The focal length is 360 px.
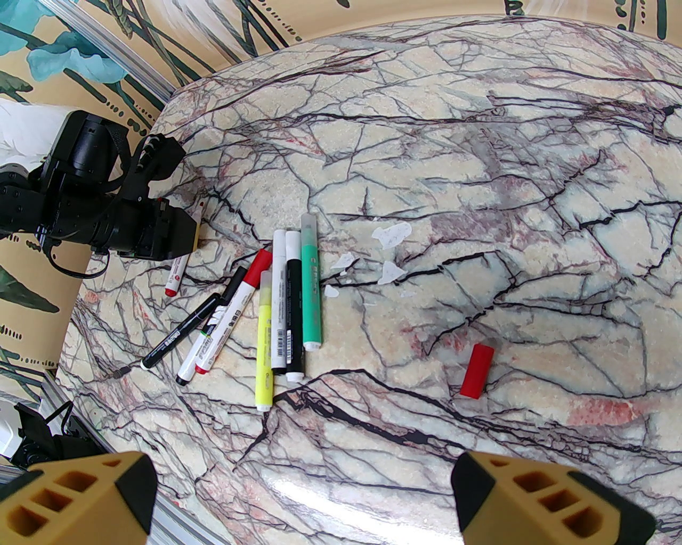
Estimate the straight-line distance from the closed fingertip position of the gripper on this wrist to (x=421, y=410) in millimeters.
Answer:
181

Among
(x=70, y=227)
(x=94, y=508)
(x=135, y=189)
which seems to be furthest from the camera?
(x=135, y=189)

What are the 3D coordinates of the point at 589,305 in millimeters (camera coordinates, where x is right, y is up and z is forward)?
(210, -22, 201)

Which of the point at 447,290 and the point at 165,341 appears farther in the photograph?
the point at 165,341

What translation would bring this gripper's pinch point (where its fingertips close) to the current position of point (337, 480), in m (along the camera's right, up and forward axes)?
(0.021, -0.114, 0.162)

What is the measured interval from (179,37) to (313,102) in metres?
0.415

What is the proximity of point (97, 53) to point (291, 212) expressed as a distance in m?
0.687

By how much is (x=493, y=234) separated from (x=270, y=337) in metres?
0.212

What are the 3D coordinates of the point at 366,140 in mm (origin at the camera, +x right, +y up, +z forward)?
(63, 145, 363)

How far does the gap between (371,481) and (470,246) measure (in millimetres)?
202

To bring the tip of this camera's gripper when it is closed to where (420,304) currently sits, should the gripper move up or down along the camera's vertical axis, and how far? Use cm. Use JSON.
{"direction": "up", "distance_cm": 2.7}

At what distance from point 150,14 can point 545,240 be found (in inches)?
30.43

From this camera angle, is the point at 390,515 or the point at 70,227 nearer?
the point at 390,515

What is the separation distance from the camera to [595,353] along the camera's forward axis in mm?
187

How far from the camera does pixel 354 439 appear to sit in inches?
10.23

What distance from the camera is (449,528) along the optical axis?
193 millimetres

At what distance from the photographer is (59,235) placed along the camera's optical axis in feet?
0.864

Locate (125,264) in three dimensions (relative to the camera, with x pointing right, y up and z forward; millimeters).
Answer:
(-293, 18, 524)

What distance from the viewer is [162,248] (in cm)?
35.9

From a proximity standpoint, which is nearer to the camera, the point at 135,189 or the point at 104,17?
the point at 135,189

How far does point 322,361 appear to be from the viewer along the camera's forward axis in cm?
29.9

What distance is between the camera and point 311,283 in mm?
319

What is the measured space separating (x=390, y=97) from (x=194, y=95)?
46.1 cm

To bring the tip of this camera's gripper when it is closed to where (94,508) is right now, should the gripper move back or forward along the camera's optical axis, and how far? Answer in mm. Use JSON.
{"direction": "back", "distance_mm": 36}

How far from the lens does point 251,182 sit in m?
0.430

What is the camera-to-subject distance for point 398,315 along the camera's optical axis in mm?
280

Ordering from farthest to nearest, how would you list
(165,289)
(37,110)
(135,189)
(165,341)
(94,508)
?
(37,110) > (165,289) > (165,341) > (135,189) > (94,508)
